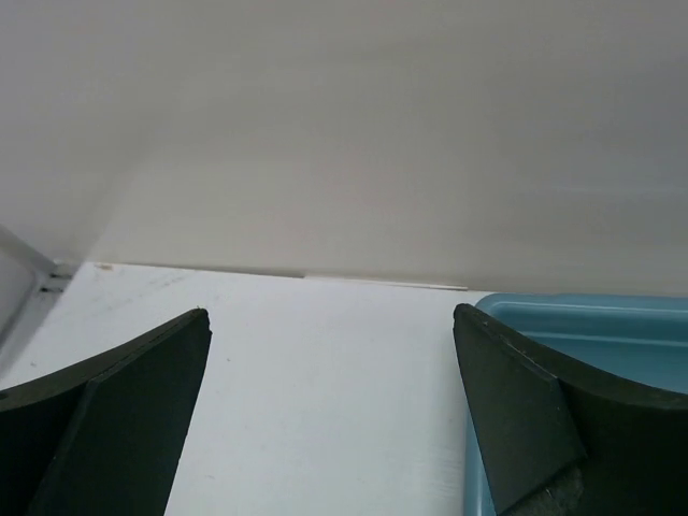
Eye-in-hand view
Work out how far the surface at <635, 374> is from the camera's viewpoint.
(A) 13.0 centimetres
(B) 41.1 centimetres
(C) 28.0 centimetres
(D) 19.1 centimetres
B

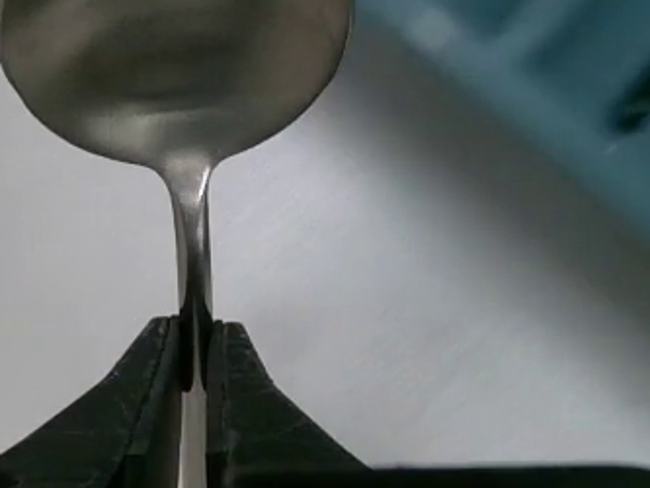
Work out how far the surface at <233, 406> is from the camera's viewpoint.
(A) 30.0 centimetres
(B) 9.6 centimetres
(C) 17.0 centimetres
B

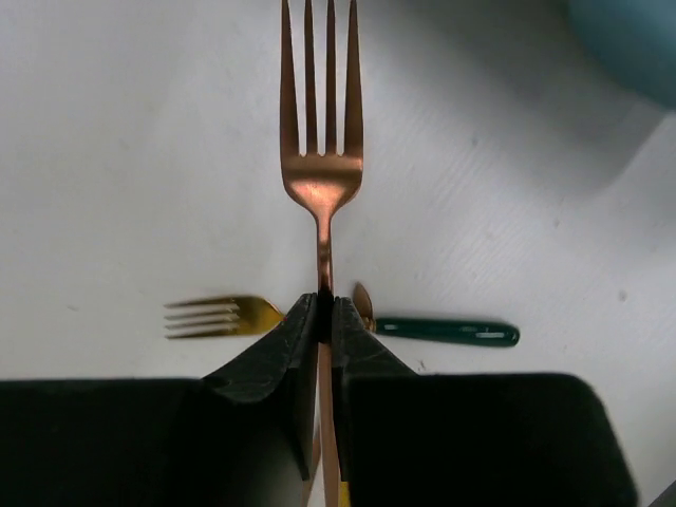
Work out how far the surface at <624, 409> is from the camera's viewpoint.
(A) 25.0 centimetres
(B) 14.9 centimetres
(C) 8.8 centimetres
A

